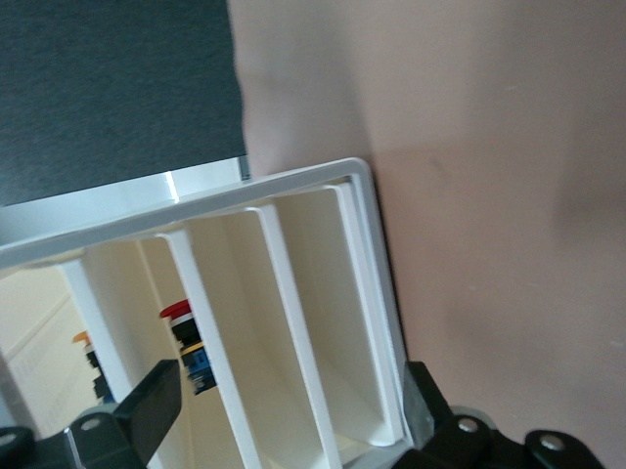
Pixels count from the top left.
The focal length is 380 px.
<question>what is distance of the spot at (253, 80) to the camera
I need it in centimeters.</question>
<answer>54.1 centimeters</answer>
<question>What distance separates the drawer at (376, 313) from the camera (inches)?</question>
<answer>13.1 inches</answer>
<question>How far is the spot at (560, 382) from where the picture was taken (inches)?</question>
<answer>7.5 inches</answer>
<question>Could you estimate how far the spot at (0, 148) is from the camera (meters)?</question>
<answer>2.183 meters</answer>
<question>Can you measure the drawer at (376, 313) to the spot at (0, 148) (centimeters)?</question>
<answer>270.6 centimeters</answer>
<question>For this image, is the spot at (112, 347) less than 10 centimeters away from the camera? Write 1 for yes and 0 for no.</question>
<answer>0</answer>
